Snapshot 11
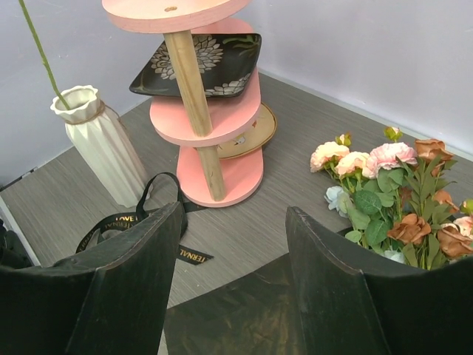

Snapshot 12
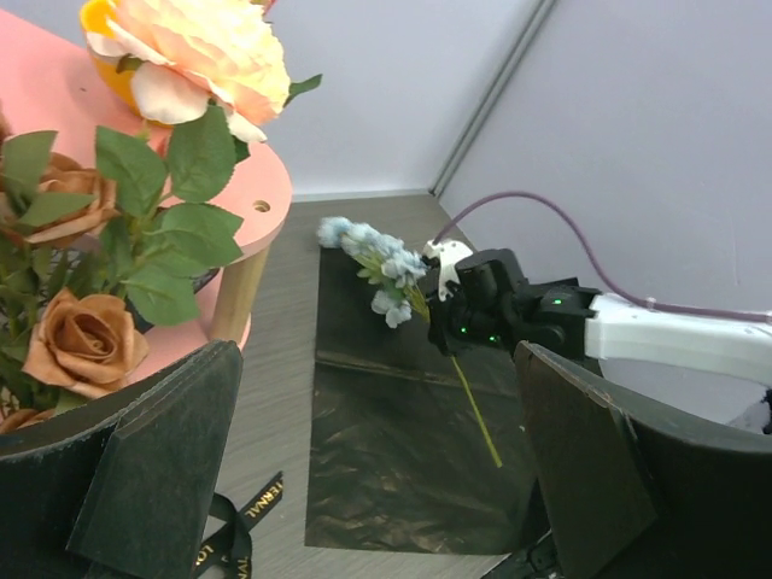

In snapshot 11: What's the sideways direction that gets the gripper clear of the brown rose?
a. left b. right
a.
